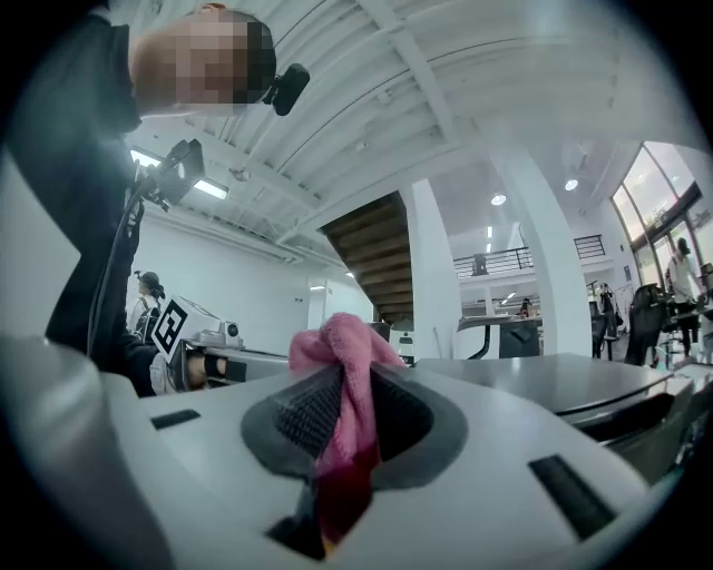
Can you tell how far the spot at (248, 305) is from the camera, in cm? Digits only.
274.7
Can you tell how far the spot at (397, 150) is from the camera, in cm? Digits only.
140.6
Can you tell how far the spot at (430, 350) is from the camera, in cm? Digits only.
124.5
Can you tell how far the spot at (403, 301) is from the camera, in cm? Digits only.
307.9
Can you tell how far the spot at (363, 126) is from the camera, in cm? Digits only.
118.9
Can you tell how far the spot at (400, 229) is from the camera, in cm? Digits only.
223.4
